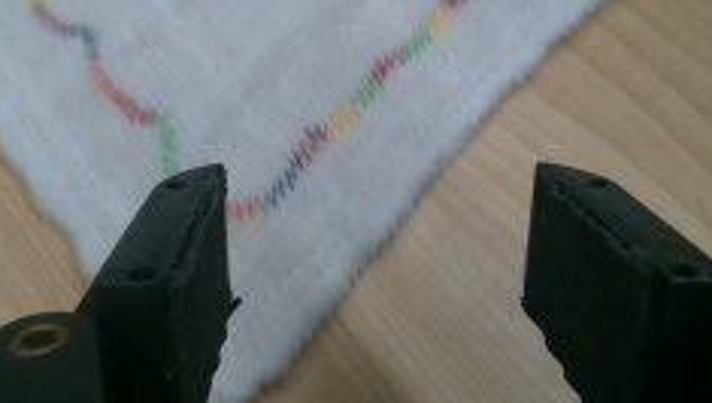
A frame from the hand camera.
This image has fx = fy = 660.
Compute the depth of point (28, 89) in camera coordinates.
=> 0.157 metres
does point (440, 356) sit closer to the lens than point (513, 92) does
=> yes
What depth does the camera see point (289, 110) at?
=> 0.163 metres
Say the depth of point (459, 143).
=> 0.164 metres
